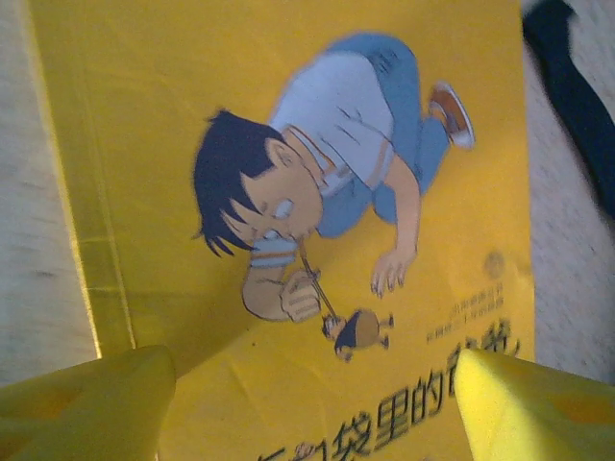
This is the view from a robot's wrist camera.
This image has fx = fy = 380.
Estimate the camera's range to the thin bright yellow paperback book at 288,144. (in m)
0.103

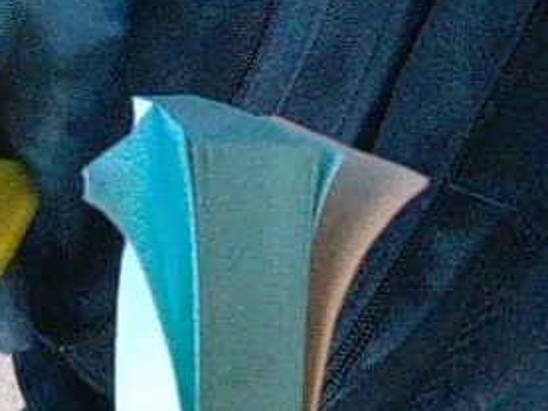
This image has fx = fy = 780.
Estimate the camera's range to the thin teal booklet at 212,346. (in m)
0.065

